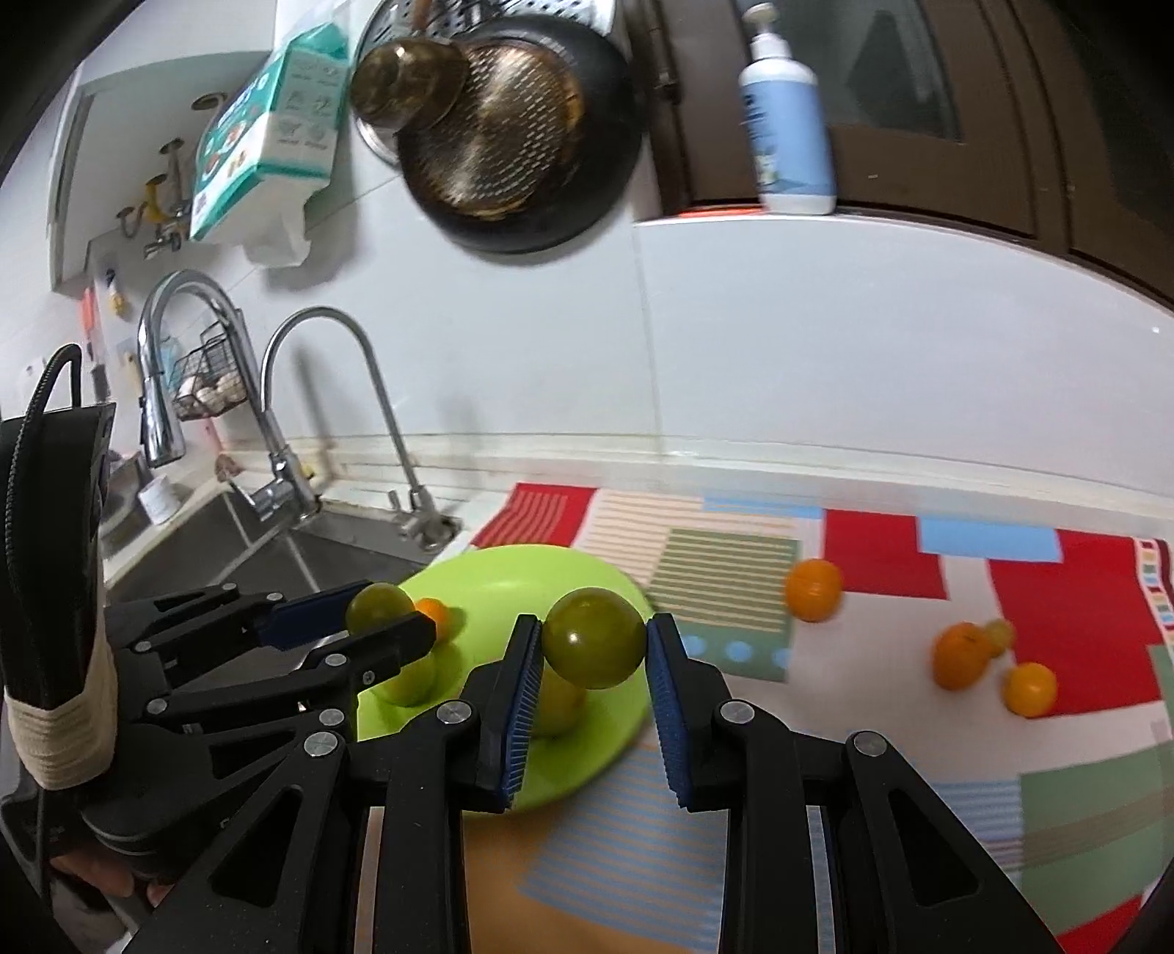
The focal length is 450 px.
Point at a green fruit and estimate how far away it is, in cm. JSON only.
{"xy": [593, 634], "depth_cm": 10.8}
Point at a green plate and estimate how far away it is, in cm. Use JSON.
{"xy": [486, 588], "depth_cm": 33.7}
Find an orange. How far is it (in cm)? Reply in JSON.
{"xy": [813, 588], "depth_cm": 25.7}
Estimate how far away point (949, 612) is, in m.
0.241
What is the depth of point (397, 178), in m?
0.332
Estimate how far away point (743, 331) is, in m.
0.317
